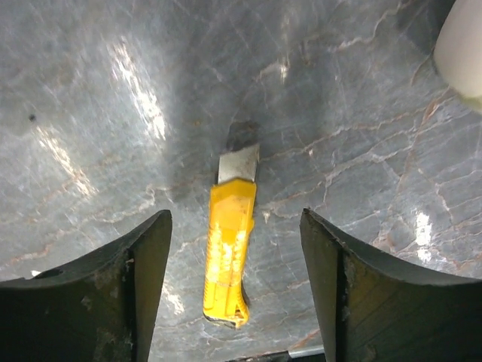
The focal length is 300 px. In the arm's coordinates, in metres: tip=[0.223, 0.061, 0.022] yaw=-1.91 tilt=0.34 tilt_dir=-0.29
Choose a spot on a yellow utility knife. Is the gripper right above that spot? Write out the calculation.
Yellow utility knife: pixel (231, 203)
Where the gripper would land: (235, 217)
Error right in the picture ≈ -0.002 m
Error up in the picture ≈ 0.009 m
Picture right, in the arm's axes = (cos(yaw), sin(yaw)) = (cos(-1.91), sin(-1.91)) = (-0.333, -0.943)
Picture up, in the arm's axes = (-sin(yaw), cos(yaw)) = (0.943, -0.333)
Move = error right × picture right + error up × picture up = -0.002 × (-0.333, -0.943) + 0.009 × (0.943, -0.333) = (0.009, -0.001) m
Target = tip + move = (0.223, 0.061) + (0.009, -0.001) = (0.232, 0.060) m
Distance to move = √(0.009² + (-0.001)²) = 0.009 m
Lined up (within 0.02 m)? 0.009 < 0.02, so yes
